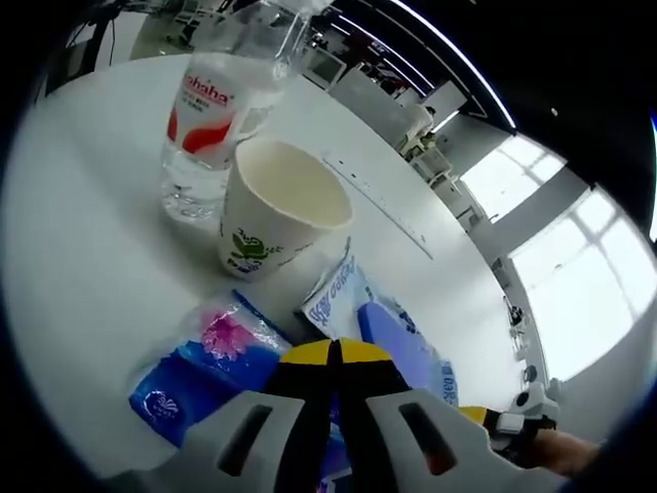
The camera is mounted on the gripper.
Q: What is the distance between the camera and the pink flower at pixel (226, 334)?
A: around 0.110 meters
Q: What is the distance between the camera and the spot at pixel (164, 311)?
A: around 0.095 meters
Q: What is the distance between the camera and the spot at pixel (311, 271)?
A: around 0.194 meters
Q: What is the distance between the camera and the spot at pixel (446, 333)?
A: around 0.297 meters
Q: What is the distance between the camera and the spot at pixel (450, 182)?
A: around 2.843 meters
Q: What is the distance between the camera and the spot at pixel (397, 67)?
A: around 3.963 meters
